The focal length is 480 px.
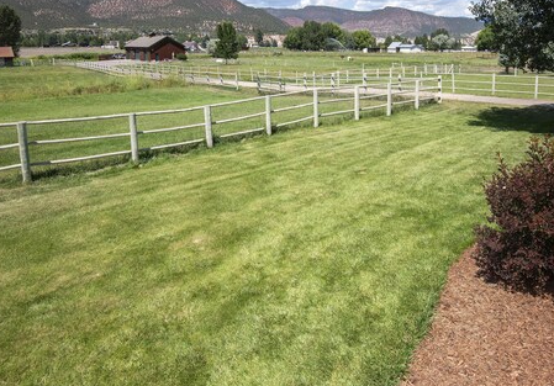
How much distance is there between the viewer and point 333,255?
19.8 ft

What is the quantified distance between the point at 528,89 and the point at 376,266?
1066 inches

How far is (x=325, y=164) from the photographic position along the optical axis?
1061 cm

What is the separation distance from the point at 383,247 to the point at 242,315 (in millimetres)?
2218

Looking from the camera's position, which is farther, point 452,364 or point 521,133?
point 521,133

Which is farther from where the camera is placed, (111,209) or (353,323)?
(111,209)

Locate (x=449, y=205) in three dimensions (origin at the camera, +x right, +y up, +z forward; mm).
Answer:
(2813, -202, 7646)

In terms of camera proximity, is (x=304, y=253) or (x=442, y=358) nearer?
(x=442, y=358)

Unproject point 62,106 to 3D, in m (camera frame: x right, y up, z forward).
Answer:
(-11.47, 4.65, 27.20)

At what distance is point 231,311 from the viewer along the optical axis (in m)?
4.98

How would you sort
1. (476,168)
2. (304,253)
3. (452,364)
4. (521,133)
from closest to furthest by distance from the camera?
(452,364), (304,253), (476,168), (521,133)

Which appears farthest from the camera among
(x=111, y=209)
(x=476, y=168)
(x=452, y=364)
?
(x=476, y=168)

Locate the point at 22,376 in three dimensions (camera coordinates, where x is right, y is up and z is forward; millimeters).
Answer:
(-2065, -1505, 4170)

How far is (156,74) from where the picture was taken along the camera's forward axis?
50.2 metres

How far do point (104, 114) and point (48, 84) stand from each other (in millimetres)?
25827

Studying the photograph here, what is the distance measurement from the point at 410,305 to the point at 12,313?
4012 millimetres

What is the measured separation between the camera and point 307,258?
6.04 m

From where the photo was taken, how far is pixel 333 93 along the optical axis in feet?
93.1

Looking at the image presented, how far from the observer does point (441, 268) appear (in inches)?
219

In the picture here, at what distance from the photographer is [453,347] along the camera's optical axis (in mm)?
4144

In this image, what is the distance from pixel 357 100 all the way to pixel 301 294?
12.8 m

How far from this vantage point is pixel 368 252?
6088mm

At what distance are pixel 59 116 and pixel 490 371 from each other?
22.9m
